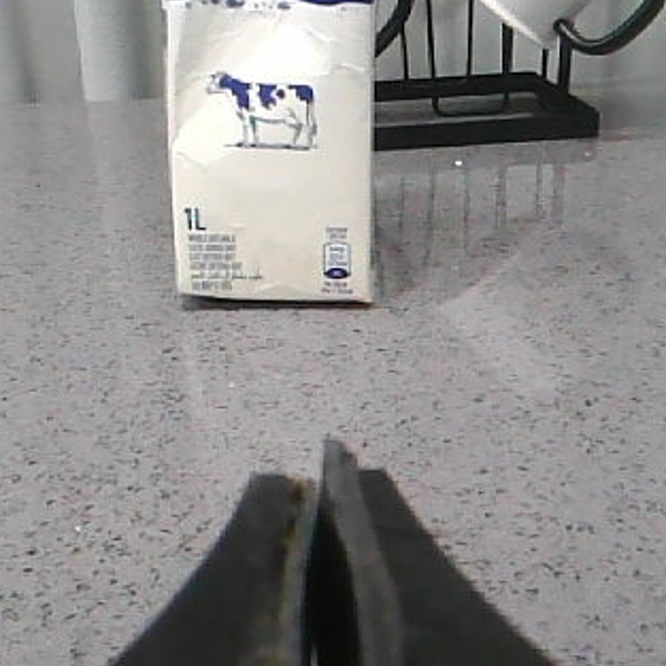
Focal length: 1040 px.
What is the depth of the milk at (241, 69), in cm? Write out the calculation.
Physical span ≈ 7.1 cm
Opposite edges: (167, 69), (371, 69)
Span in pixels = 371 - 167 = 204 px
Depth = focal length × physical span / span in pixels = 1040 × 7.1 / 204 = 36.2 cm
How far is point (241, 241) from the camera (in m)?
0.381
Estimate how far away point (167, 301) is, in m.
0.407
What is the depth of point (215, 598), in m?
0.088
